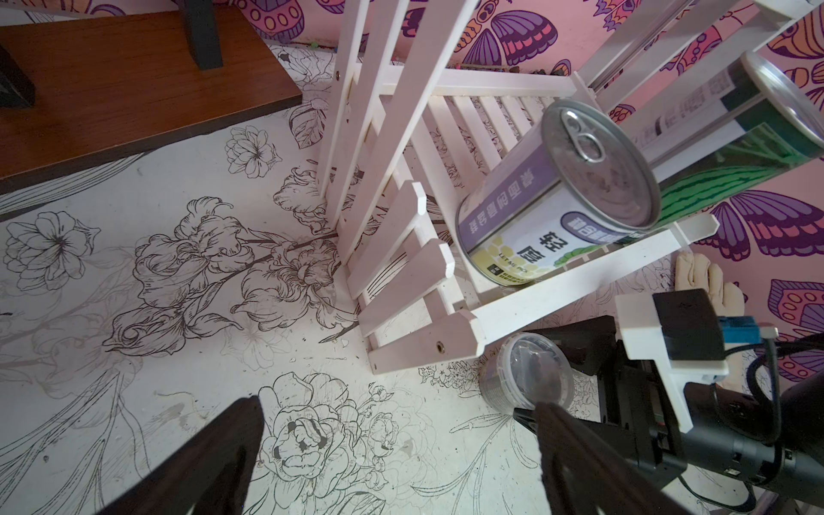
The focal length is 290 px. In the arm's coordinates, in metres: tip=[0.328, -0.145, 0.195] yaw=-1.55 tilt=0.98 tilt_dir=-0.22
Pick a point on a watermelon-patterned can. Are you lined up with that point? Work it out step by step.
Watermelon-patterned can: at (571, 194)
Going straight down, the gripper lands at: (327, 412)
Error right in the picture ≈ 0.072 m
Error up in the picture ≈ 0.083 m
Picture right, in the arm's axes = (cos(yaw), sin(yaw)) = (cos(-1.55), sin(-1.55)) = (0.021, -1.000)
Picture up, in the arm's axes = (-sin(yaw), cos(yaw)) = (1.000, 0.021)
Move = error right × picture right + error up × picture up = 0.072 × (0.021, -1.000) + 0.083 × (1.000, 0.021) = (0.085, -0.070) m
Target = tip + move = (0.328, -0.145) + (0.085, -0.070) = (0.413, -0.215) m
Distance to move = √(0.085² + (-0.070)²) = 0.110 m
Lined up (within 0.02 m)? 0.110 ≥ 0.02, so no
